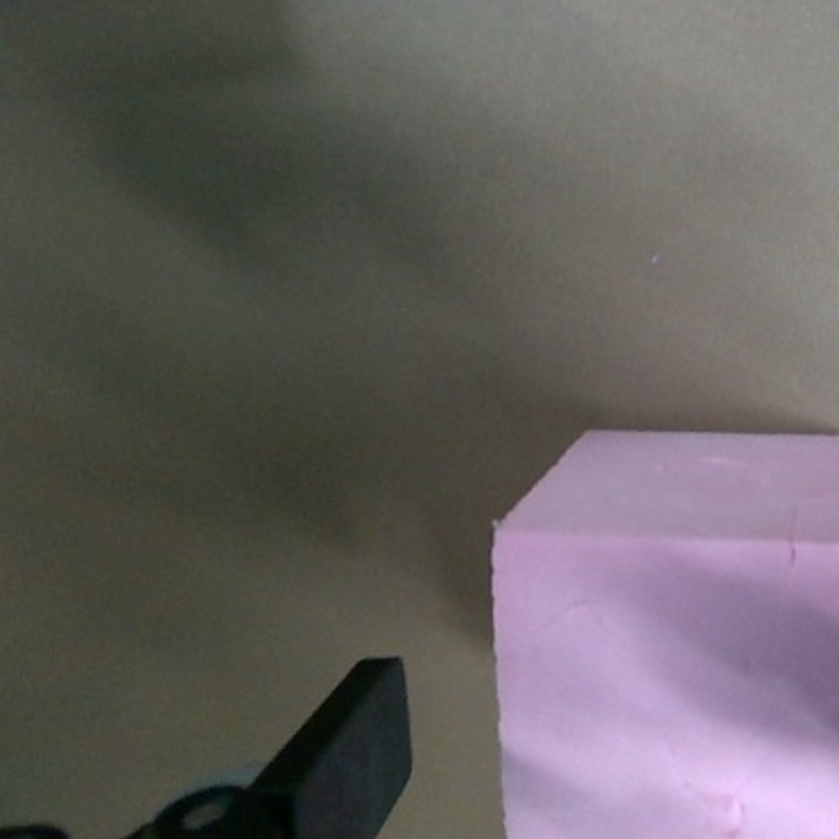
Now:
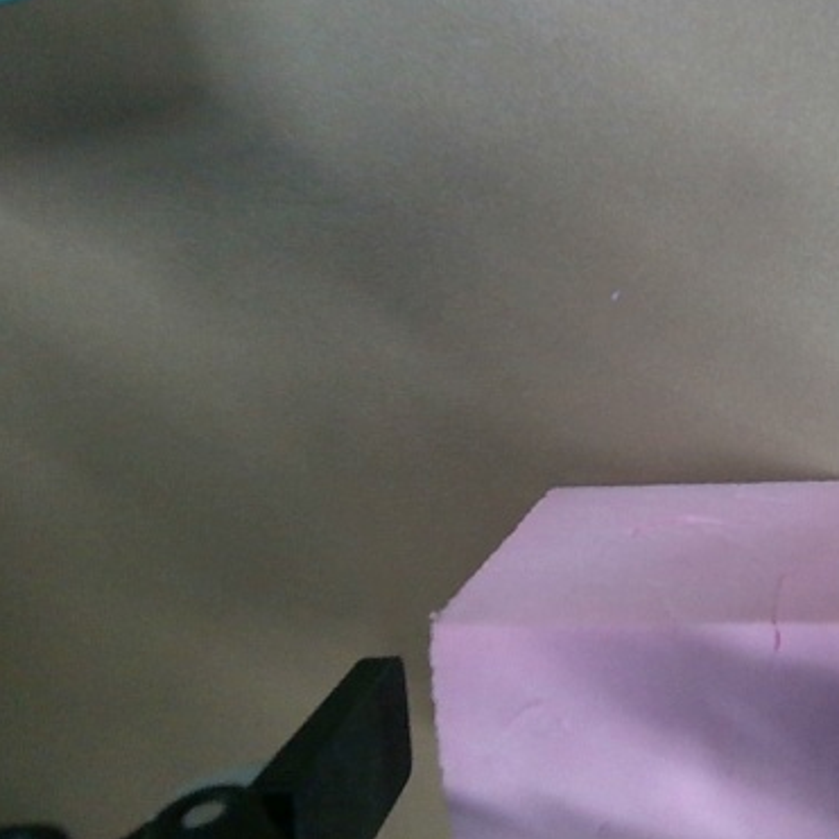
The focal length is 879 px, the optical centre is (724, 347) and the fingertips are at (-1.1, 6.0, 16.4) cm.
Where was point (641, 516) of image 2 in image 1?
[669, 456]
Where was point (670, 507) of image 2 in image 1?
[695, 450]
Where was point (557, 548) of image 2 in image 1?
[597, 476]
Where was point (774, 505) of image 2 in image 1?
[788, 452]
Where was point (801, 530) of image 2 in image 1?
[813, 473]
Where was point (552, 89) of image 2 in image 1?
[607, 69]
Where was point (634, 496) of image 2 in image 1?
[662, 440]
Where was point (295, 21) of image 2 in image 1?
out of view
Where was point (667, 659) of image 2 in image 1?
[696, 570]
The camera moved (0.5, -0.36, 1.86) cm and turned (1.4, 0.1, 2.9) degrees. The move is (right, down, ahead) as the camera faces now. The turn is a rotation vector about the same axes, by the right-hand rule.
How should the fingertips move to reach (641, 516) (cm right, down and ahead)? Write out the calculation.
In image 1: (669, 456)
Lens distortion: small
Corrected for the turn = (669, 456) rotated by (-1.4, -0.1, -2.9) degrees = (673, 481)
Parallax in y = 481 - 516 = -35 px
Pixels from centre = 481 - 347 = 134 px
Depth = (focal length * move down - pixels from centre * move ahead) / parallax = (879 * (-0.36) - 134 * 1.86) / (-35) = (-316.44 - 249.24) / (-35) = -565.68 / (-35) = 16.2 cm
Right of the camera = (x - centre x) * depth / focal length = (641 - 724) * 16.2 / 879 = -1.5 cm
Down from the camera = (y - centre y) * depth / focal length = (516 - 347) * 16.2 / 879 = 3.1 cm
Offset = (right, down, depth) - fingertips = (-1.5, 3.1, 16.2) - (-1.1, 6.0, 16.4) = (-0.4, -2.9, -0.2) cm
Between the fingers? no
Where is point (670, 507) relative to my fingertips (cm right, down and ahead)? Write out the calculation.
In image 1: (695, 450)
Lens distortion: small
Corrected for the turn = (695, 450) rotated by (-1.4, -0.1, -2.9) degrees = (699, 473)
Parallax in y = 473 - 507 = -34 px
Pixels from centre = 473 - 347 = 126 px
Depth = (focal length * move down - pixels from centre * move ahead) / parallax = (879 * (-0.36) - 126 * 1.86) / (-34) = (-316.44 - 234.36) / (-34) = -550.8 / (-34) = 16.2 cm
Right of the camera = (x - centre x) * depth / focal length = (670 - 724) * 16.2 / 879 = -1.0 cm
Down from the camera = (y - centre y) * depth / focal length = (507 - 347) * 16.2 / 879 = 2.9 cm
Offset = (right, down, depth) - fingertips = (-1.0, 2.9, 16.2) - (-1.1, 6.0, 16.4) = (0.1, -3.1, -0.2) cm
Between the fingers? no
